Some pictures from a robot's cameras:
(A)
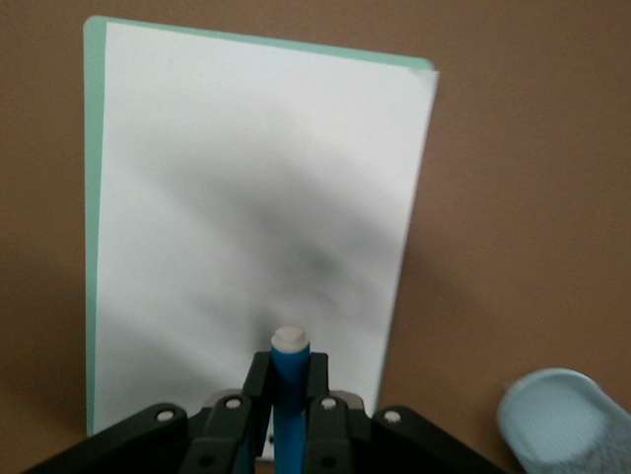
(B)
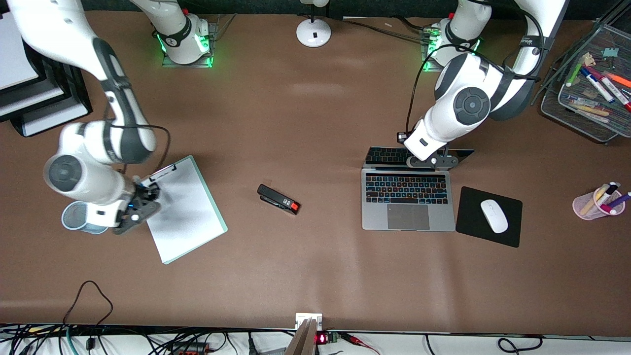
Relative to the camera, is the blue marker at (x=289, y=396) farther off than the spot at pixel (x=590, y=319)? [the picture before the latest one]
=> No
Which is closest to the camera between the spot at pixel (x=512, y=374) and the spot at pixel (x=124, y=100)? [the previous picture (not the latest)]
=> spot at pixel (x=124, y=100)
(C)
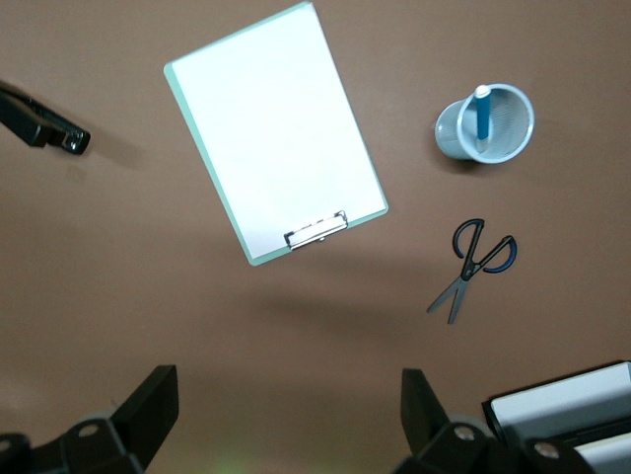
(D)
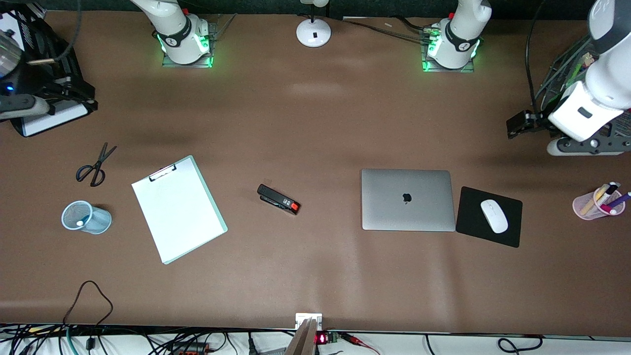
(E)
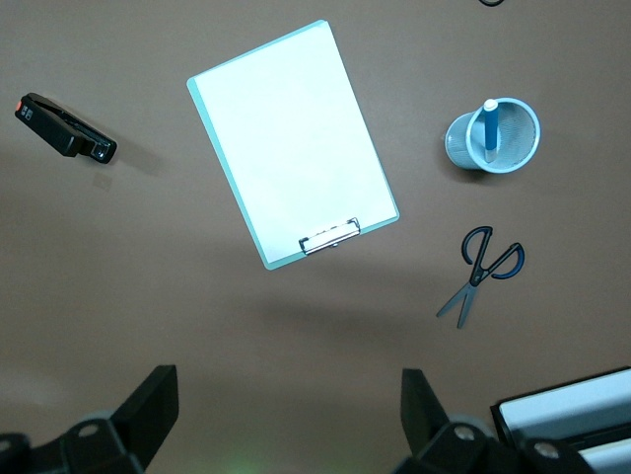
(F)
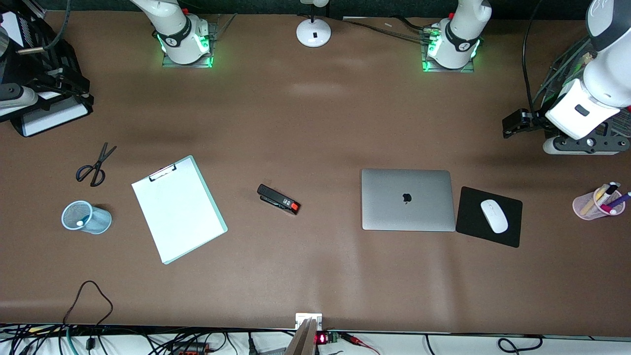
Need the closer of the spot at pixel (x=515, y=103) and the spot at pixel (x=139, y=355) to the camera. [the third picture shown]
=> spot at pixel (x=515, y=103)
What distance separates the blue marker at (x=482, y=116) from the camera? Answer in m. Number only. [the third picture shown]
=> 0.456
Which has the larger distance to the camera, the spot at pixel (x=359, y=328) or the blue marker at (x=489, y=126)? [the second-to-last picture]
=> spot at pixel (x=359, y=328)
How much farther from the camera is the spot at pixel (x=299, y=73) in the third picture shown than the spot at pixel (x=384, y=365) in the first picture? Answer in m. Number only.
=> 0.244
